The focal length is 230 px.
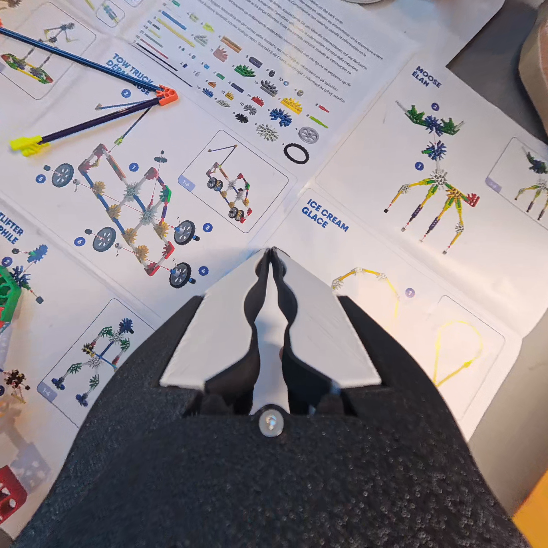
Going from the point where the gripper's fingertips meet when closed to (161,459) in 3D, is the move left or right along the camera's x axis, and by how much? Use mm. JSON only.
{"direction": "left", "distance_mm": 22}

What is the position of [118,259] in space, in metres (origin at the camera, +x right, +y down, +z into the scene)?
(-0.107, -0.010, 0.159)

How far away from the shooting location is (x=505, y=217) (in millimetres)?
171

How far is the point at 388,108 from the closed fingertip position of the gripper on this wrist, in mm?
147

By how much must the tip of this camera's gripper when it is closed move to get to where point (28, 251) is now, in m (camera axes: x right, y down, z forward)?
(-0.168, -0.001, 0.004)

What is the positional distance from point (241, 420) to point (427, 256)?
0.556 ft

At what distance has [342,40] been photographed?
18.4cm

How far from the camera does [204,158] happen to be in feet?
0.556

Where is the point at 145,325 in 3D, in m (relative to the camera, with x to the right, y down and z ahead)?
(-0.086, 0.034, 0.154)

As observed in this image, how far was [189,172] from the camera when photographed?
0.551ft

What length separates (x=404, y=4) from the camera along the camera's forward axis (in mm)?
189

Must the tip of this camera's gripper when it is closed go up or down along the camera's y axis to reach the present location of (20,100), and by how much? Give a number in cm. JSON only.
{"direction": "up", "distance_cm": 11.3}

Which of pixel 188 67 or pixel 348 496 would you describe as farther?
pixel 188 67

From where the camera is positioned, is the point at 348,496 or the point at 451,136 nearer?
the point at 348,496

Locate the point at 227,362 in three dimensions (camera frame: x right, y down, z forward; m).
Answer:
(-0.014, 0.026, 0.069)

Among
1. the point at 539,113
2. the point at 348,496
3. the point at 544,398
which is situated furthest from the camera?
the point at 539,113

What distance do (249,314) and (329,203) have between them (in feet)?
0.372

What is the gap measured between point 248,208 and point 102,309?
0.120 m

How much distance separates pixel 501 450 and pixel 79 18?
435 mm

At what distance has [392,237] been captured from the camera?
0.547 ft

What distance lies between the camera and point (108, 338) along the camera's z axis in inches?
5.98

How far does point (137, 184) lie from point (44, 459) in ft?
0.605

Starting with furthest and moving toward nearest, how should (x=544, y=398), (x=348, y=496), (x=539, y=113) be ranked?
1. (x=539, y=113)
2. (x=544, y=398)
3. (x=348, y=496)

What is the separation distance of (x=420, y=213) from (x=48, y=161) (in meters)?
0.272

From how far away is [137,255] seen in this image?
0.160 meters

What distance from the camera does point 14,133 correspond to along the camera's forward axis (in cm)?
16.6
